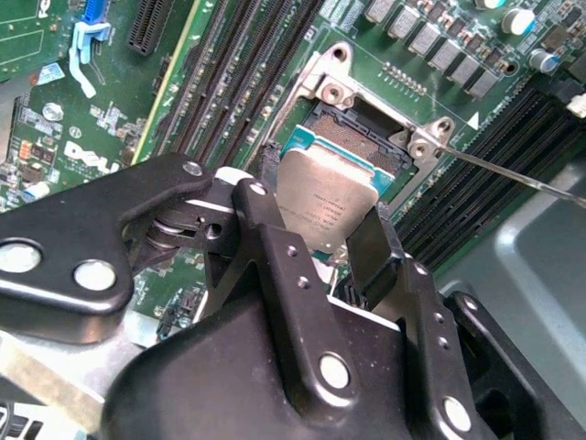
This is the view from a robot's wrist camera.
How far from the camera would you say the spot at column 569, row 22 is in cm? Roughly 13.5 cm
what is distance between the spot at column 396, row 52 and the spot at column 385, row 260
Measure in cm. Roughly 8.2 cm
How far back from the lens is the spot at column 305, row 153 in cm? Roughly 13.8 cm
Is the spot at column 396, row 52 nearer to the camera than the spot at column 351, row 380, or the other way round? The spot at column 351, row 380
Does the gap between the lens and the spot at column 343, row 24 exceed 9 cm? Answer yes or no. Yes
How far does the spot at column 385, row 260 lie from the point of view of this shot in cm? Roughly 12.5 cm
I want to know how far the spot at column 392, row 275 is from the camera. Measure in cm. Roughly 12.1 cm
